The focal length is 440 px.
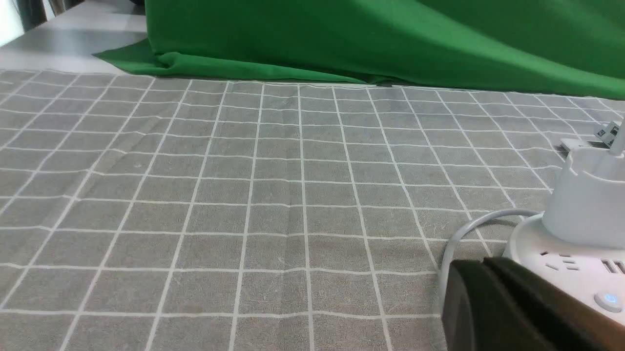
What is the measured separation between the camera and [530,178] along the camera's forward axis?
0.45 meters

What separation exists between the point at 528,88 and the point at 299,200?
0.44m

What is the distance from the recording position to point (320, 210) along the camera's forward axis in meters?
0.38

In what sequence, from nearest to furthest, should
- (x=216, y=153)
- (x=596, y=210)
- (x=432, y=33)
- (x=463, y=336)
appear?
1. (x=463, y=336)
2. (x=596, y=210)
3. (x=216, y=153)
4. (x=432, y=33)

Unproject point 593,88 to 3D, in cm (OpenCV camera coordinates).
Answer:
(41.2, -13.7, 65.5)

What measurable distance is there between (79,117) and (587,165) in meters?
0.51

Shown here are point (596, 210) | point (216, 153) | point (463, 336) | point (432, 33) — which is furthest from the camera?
point (432, 33)

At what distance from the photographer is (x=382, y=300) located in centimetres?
30.6

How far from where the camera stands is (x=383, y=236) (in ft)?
1.18

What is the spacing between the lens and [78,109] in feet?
1.70

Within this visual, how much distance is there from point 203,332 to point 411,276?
0.15m

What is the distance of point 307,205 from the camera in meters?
0.39

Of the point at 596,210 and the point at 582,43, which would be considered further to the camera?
the point at 582,43

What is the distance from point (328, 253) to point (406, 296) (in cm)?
6.7

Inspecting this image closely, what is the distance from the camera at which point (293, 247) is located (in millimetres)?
343

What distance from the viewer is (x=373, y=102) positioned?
0.58 metres

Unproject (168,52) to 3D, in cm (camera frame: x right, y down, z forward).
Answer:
(-21.1, -18.6, 63.8)

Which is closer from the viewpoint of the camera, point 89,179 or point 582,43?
point 89,179

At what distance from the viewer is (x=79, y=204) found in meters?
0.37

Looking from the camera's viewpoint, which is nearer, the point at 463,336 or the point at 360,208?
the point at 463,336

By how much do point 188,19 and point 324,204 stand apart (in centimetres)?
37.6

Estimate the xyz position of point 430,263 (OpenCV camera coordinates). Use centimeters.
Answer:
(8.8, 6.3, 33.6)

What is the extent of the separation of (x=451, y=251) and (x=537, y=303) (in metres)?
0.26
